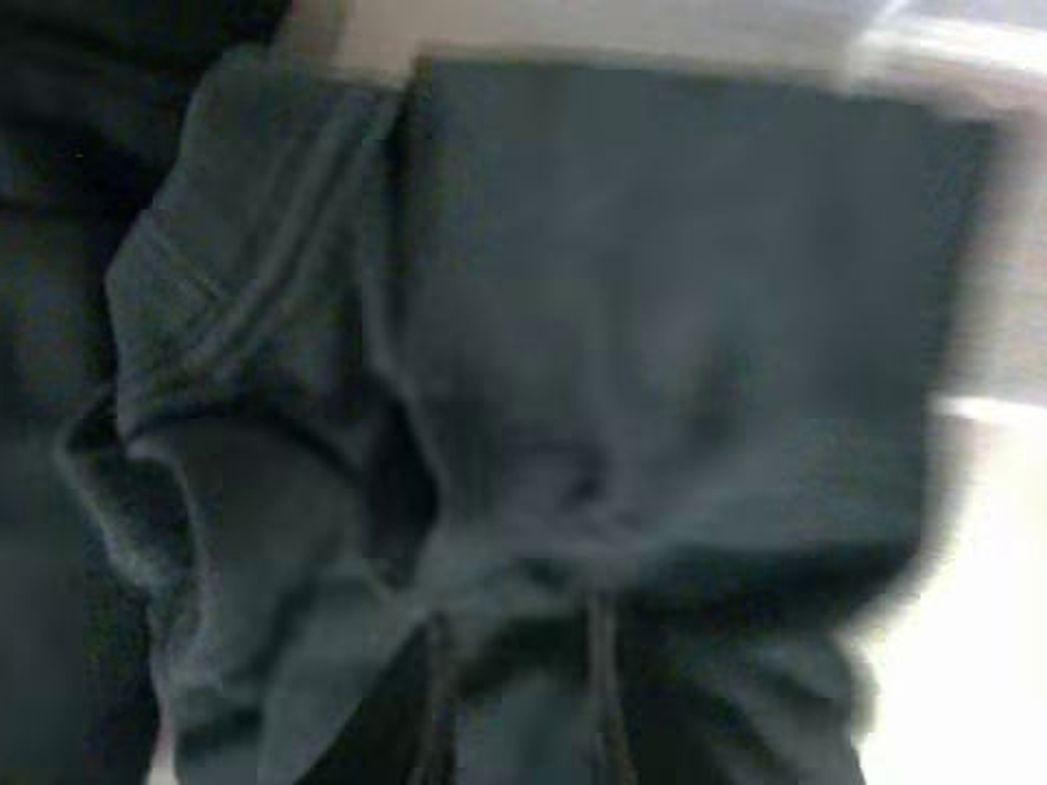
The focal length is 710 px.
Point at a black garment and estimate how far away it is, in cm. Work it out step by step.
Pixel: (494, 448)
Edge pixels: (87, 412), (924, 447)
Size in pixels = sqrt((924 - 87)^2 + (447 - 412)^2) = 838 px
Physical size ≈ 17.2 cm
Depth = focal length * physical size / size in pixels = 710 * 17.2 / 838 = 14.6 cm
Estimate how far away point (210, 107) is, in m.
0.140
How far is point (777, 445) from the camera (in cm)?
13.1
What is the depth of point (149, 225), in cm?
14.2
